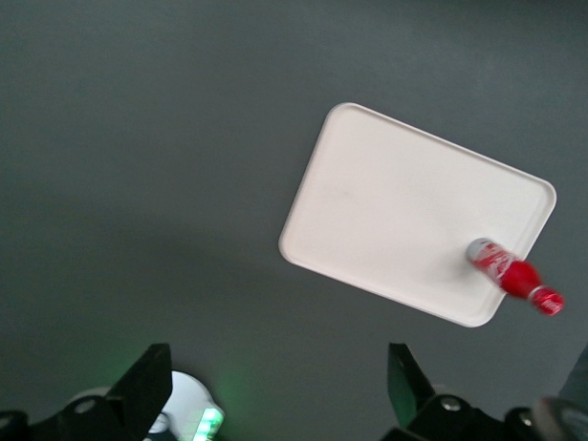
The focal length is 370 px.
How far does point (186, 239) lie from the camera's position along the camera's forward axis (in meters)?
0.59

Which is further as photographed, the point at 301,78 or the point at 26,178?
the point at 26,178

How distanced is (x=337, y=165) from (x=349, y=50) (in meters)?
0.16

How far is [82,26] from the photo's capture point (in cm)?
51.8

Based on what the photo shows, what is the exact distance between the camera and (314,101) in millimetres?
534

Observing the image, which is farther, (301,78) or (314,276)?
(314,276)

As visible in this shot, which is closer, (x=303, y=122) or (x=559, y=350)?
(x=303, y=122)

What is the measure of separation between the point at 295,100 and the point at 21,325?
60.7cm

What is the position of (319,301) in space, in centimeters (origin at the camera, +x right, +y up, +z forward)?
(4.3, -13.4, 61.0)

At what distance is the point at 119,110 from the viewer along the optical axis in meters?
0.55

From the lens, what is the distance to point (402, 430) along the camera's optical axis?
0.257 feet

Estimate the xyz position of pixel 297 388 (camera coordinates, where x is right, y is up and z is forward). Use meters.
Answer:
(0.007, -0.299, 0.651)

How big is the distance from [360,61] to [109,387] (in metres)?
0.70

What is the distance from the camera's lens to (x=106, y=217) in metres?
0.59

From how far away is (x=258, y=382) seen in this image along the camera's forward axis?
0.65 meters

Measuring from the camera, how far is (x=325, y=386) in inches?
25.54

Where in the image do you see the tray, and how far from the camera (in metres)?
(389, 224), 0.573 metres

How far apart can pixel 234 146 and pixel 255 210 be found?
10.2 centimetres
